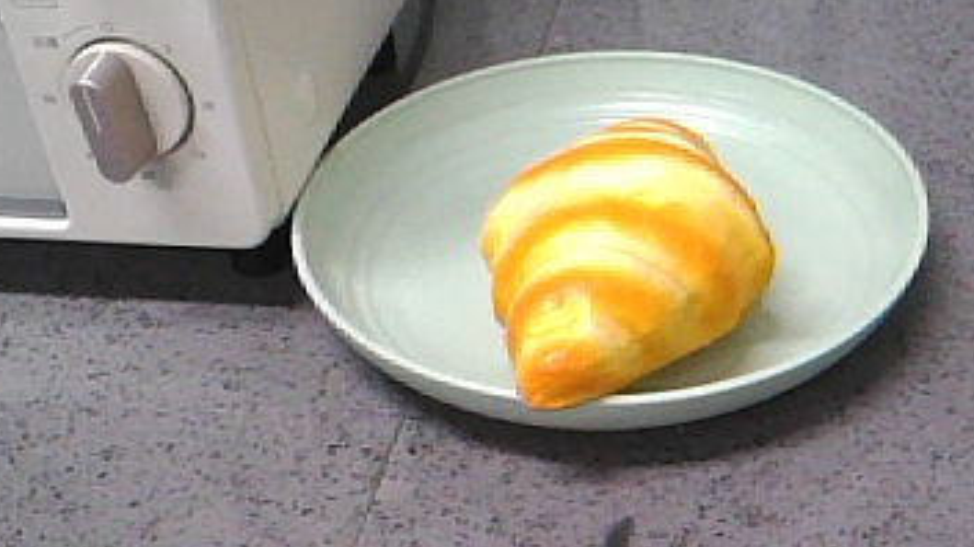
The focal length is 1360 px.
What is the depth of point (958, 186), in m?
0.47
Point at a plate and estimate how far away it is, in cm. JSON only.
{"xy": [390, 211], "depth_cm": 45.3}
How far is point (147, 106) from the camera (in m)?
0.38
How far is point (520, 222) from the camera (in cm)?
37.0
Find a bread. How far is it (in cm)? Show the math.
Pixel: (627, 252)
Edges: (499, 316), (744, 190)
Size in pixels = √((744 − 499)² + (316 − 190)²) = 276 px
Physical size ≈ 7.6 cm
Distance from the camera = focal length × physical size / size in pixels = 1360 × 7.6 / 276 = 37.4 cm
